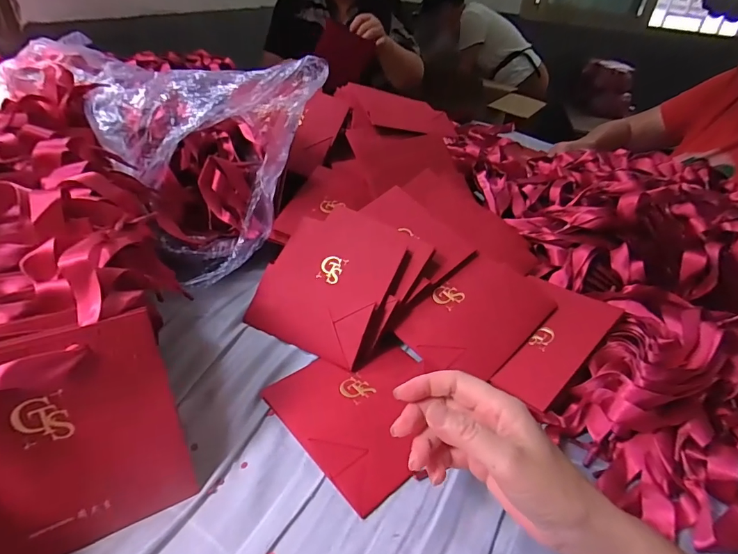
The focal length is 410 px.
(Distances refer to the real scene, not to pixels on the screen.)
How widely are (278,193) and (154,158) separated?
5.53 inches

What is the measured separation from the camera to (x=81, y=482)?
0.28 metres

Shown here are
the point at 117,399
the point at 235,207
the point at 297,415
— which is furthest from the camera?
the point at 235,207

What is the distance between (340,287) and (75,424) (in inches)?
9.49

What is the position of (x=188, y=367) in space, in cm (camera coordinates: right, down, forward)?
(-16.9, 8.5, 39.9)

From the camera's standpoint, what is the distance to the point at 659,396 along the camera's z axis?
329mm

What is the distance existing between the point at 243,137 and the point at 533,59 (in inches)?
78.24

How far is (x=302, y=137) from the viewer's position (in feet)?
2.02

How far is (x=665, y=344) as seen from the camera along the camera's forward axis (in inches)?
14.12

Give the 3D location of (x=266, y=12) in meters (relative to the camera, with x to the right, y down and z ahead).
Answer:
(-0.323, -0.840, 1.330)

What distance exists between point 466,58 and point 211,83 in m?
2.08

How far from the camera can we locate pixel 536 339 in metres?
0.40

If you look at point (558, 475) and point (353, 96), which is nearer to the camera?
point (558, 475)

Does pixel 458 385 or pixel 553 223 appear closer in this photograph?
pixel 458 385

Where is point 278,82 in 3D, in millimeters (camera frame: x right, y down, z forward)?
(-110, -239, 514)

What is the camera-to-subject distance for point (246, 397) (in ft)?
1.22

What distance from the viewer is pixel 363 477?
1.031 ft

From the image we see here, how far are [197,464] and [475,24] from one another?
2.36 m

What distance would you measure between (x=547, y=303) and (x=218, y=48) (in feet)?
4.12

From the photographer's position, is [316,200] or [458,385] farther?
[316,200]

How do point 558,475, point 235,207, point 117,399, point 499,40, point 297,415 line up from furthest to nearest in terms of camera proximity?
point 499,40 > point 235,207 > point 297,415 > point 117,399 > point 558,475

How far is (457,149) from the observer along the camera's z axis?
607 millimetres

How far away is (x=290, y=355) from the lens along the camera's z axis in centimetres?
41.8
